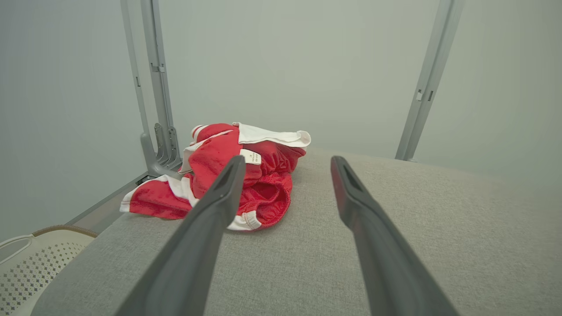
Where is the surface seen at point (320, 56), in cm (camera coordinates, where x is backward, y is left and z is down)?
(-74.6, -13.8, -33.0)

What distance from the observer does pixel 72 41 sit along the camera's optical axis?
1.816 ft

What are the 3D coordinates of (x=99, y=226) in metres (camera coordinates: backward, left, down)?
(-0.730, 0.637, 0.266)

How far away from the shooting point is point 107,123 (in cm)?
70.9

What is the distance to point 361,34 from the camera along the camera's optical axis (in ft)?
2.28

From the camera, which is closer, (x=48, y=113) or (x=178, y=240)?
(x=178, y=240)

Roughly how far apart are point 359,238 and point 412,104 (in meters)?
0.82

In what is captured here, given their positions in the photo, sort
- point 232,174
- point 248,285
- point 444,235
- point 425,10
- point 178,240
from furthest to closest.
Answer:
point 425,10
point 444,235
point 248,285
point 232,174
point 178,240

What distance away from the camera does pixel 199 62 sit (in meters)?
0.85

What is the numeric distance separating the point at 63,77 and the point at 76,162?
0.25 metres

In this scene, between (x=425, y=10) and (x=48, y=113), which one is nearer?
(x=48, y=113)

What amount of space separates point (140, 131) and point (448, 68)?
1147mm

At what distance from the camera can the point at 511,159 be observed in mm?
739

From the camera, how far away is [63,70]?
1.789 feet

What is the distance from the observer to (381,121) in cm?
78.8

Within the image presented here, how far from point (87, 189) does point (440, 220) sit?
944 mm

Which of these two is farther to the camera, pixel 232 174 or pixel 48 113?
pixel 48 113

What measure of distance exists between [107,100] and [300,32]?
68.5 centimetres

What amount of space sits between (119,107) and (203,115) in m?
0.30

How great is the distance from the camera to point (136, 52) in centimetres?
77.7

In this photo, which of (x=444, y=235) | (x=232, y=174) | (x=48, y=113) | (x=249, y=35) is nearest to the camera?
(x=232, y=174)

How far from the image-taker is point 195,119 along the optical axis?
0.96 m

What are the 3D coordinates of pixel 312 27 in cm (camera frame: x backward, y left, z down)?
(-71.6, -10.8, -41.4)
